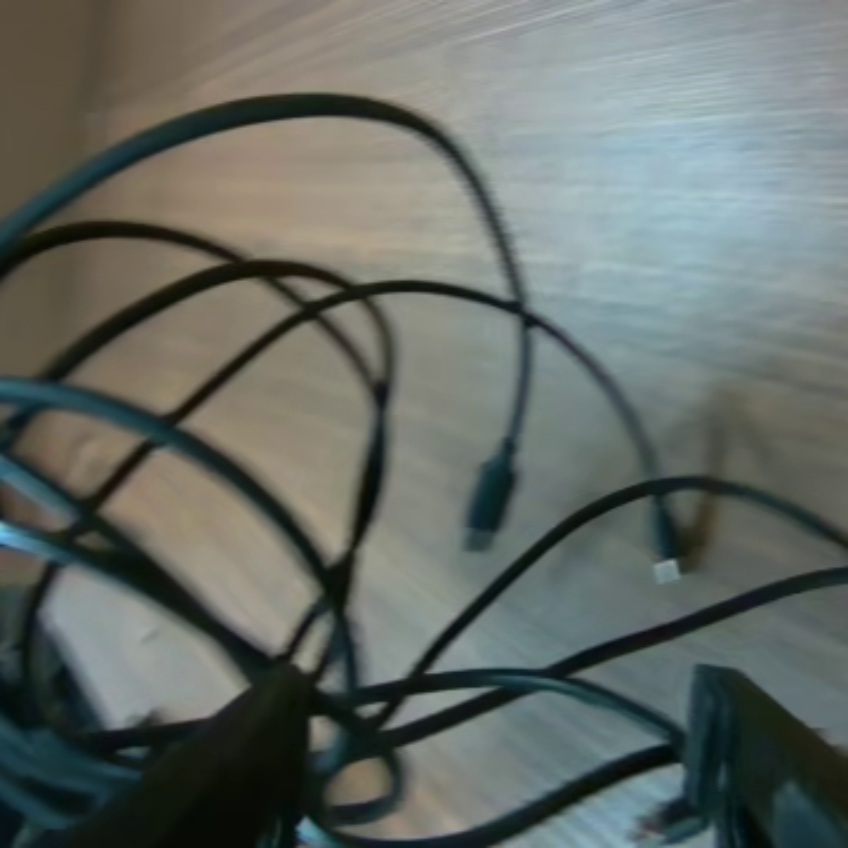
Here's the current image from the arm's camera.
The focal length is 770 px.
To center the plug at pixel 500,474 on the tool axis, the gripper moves 0.01 m left and 0.07 m down.
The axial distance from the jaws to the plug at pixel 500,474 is 0.20 m.
